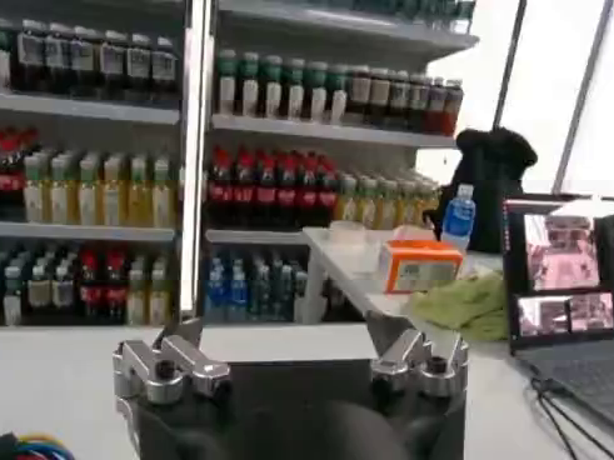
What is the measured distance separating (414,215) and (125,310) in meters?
1.046

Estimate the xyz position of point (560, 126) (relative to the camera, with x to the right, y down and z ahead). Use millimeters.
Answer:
(1359, -553, 2322)

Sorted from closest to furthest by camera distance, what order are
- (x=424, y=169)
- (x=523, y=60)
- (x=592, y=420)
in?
(x=592, y=420), (x=424, y=169), (x=523, y=60)

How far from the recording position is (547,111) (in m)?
2.267

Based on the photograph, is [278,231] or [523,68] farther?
[523,68]

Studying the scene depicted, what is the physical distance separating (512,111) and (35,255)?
7.349 ft

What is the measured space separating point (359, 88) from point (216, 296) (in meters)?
0.830

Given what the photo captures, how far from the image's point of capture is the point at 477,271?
40.04 inches

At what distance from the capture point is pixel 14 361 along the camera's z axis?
457mm

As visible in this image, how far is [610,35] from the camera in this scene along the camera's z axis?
2230 millimetres

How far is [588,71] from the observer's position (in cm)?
226.2

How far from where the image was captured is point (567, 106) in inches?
90.46

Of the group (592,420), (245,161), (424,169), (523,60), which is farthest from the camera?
(523,60)

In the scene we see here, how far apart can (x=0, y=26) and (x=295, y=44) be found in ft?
3.075

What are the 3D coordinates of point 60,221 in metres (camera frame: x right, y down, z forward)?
(-0.739, -0.024, 1.185)

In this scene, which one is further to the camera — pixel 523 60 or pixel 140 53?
pixel 523 60

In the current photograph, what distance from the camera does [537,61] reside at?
2.163m

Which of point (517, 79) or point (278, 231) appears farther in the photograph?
point (517, 79)

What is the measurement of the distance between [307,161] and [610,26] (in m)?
1.859

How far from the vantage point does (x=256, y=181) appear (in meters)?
1.349

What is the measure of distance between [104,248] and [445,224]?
1.076m

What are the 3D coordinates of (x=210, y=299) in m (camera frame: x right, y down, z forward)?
(-0.321, 0.230, 1.349)

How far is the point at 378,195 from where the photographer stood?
147.0cm
